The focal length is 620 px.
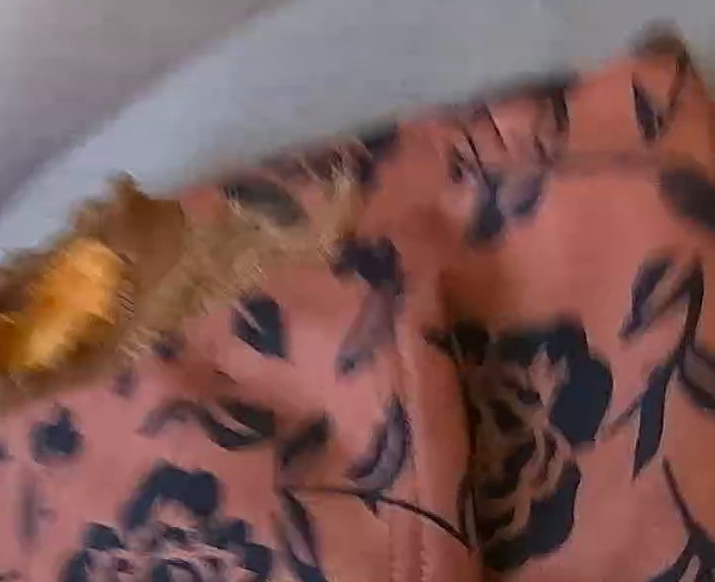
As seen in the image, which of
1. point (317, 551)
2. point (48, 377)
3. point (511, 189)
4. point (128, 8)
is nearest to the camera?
point (317, 551)

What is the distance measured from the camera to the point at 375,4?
289 millimetres

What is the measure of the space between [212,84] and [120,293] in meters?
0.170

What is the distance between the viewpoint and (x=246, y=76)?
0.319m

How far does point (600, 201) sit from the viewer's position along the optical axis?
0.145m

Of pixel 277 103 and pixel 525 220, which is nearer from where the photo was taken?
pixel 525 220

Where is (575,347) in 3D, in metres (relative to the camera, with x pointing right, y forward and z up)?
(0.049, 0.133, -0.010)

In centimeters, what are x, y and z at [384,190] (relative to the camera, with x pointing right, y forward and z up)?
(0.9, 19.2, 3.2)

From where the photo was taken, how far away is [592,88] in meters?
0.169

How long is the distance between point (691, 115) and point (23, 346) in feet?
0.885

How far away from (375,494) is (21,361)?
0.194m

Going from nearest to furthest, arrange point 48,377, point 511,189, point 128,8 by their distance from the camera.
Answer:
point 511,189
point 48,377
point 128,8

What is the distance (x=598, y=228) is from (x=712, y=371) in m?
0.045

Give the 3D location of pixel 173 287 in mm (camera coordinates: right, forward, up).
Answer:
(-65, 214, 2)

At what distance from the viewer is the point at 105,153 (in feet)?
1.225

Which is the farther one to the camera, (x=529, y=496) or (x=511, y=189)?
(x=511, y=189)

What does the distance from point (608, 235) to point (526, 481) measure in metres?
0.062

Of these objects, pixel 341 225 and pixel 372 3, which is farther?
pixel 372 3

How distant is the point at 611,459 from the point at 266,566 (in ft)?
0.254

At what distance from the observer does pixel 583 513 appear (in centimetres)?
11.2

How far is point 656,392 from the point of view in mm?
117

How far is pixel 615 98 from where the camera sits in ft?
0.531

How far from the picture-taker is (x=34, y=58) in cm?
38.2
